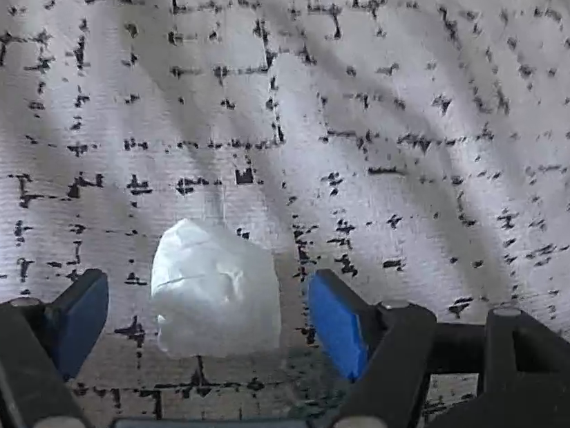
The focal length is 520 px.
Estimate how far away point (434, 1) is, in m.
0.256
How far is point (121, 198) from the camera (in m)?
0.195
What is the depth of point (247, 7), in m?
0.246
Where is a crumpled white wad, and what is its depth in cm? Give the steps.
Location: (217, 293)
Endpoints: (213, 223), (215, 357)
Size in the image = sqrt((215 - 213)^2 + (357 - 223)^2) = 134 px
Actual size: about 4.5 cm
Depth = focal length * actual size / size in the image = 520 * 4.5 / 134 = 17.5 cm
